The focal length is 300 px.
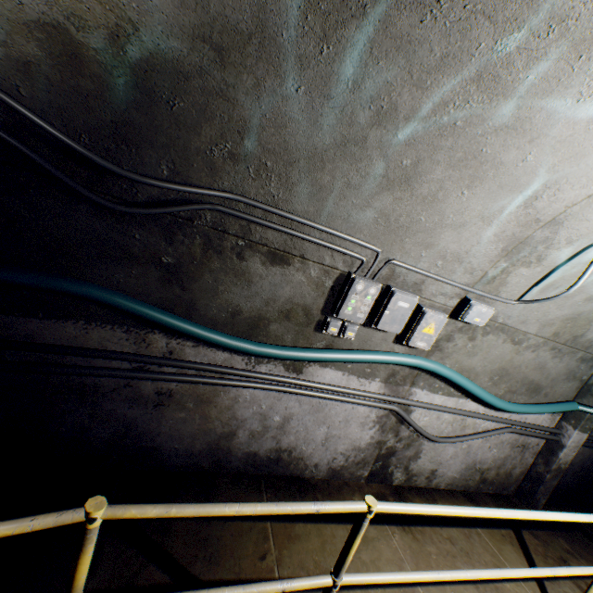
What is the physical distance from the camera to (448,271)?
2664mm

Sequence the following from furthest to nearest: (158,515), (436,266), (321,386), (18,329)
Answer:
(321,386) > (436,266) > (18,329) > (158,515)

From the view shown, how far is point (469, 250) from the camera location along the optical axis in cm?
253

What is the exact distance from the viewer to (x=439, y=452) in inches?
142

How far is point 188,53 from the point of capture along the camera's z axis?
1448 mm

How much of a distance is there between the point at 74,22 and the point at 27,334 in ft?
5.77

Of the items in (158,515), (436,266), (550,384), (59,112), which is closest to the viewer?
(158,515)

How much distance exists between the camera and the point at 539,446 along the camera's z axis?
405 cm

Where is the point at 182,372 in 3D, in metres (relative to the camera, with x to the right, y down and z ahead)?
(-0.95, 0.63, 2.48)

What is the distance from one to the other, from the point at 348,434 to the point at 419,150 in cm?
275

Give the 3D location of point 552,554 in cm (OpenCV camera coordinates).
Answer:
(291, 293, 336)

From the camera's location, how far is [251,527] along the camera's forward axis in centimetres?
249

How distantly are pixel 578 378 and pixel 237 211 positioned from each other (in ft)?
15.2

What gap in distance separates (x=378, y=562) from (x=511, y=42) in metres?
3.70

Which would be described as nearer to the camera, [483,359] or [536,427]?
[483,359]

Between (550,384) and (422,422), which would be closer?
(422,422)

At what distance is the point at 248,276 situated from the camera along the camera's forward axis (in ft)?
7.70

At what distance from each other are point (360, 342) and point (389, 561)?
1.92 metres

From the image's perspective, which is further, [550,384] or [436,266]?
[550,384]

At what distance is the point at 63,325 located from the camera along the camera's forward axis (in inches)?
79.0

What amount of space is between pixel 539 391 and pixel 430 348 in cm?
186

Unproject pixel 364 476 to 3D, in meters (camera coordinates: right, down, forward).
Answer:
(0.79, 2.08, 3.43)

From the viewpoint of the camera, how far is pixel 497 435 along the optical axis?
3775 millimetres
